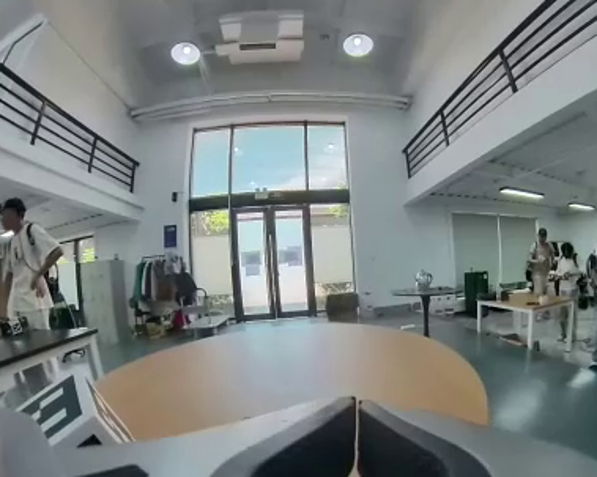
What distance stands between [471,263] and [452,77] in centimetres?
379.6

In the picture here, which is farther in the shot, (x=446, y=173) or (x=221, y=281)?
(x=221, y=281)

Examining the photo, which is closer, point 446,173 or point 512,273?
point 446,173

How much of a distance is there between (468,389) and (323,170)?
497.2 cm

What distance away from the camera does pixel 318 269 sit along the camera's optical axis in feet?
15.555

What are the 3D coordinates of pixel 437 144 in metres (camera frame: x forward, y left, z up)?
(3.529, -2.231, 1.697)

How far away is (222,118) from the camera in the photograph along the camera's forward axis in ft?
16.218

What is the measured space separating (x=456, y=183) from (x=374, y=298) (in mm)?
2718

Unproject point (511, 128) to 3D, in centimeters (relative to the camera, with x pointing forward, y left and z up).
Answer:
(180.7, -209.3, 128.3)

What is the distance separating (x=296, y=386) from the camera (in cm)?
43.8

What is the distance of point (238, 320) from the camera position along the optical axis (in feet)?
15.255

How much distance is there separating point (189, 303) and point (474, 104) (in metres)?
5.638

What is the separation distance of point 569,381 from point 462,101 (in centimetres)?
361.4

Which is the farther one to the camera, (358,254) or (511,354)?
(358,254)

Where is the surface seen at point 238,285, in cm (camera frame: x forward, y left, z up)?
(476.4, 121.2, -91.2)

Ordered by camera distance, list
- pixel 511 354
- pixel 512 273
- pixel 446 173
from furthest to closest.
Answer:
1. pixel 512 273
2. pixel 446 173
3. pixel 511 354

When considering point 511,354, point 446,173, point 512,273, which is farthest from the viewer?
point 512,273

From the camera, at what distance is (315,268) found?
4.751 meters

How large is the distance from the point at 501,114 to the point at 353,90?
339.4 centimetres

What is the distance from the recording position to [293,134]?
5106mm

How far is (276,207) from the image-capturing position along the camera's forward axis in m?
4.924

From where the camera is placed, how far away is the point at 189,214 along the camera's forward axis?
4933mm

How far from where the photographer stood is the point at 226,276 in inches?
188.66
